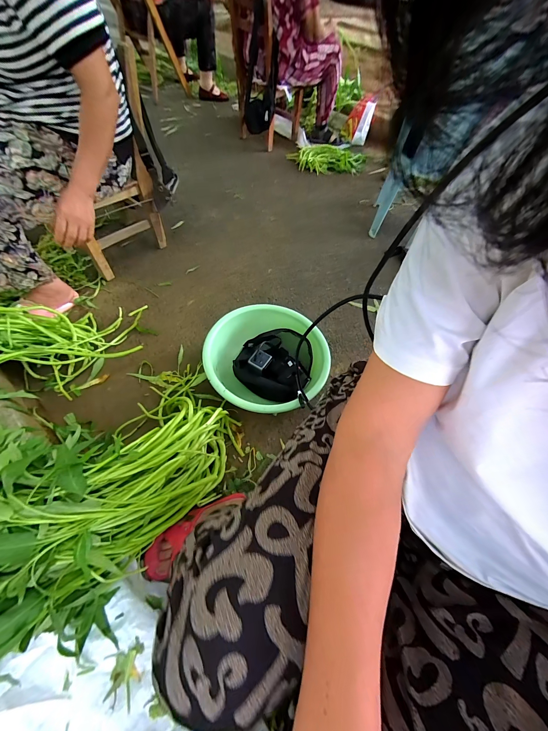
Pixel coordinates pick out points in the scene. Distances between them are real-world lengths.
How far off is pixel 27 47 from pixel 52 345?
639 mm

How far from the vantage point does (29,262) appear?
75.3cm

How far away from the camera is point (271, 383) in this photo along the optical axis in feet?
2.402

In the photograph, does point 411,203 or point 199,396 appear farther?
point 411,203

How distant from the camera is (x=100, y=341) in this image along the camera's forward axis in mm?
804

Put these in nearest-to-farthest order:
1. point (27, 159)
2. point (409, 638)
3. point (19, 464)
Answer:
point (409, 638) < point (19, 464) < point (27, 159)

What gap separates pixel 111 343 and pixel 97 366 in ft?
0.278

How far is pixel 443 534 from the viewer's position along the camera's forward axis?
10.78 inches

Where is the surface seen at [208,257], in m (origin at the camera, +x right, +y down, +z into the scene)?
(-0.274, -0.452, 1.116)

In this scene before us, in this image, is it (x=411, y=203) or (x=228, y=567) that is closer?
(x=228, y=567)

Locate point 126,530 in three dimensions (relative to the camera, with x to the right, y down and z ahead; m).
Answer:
(-0.262, 0.293, 0.476)

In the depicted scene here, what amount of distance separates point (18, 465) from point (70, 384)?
1.271 feet

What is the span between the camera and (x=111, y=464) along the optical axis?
0.488 m

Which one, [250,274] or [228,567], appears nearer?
[228,567]

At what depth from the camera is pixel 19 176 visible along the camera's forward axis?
0.624m

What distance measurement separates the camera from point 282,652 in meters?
0.202

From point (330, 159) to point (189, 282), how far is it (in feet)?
4.515

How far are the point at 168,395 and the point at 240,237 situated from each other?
83.0 centimetres

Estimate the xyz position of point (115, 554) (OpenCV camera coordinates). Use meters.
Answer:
(-0.274, 0.327, 0.463)

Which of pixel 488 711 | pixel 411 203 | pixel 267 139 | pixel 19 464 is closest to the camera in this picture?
pixel 488 711

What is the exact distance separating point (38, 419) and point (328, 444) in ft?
2.490

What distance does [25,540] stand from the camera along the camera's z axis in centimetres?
38.7

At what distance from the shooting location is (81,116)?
2.109 ft
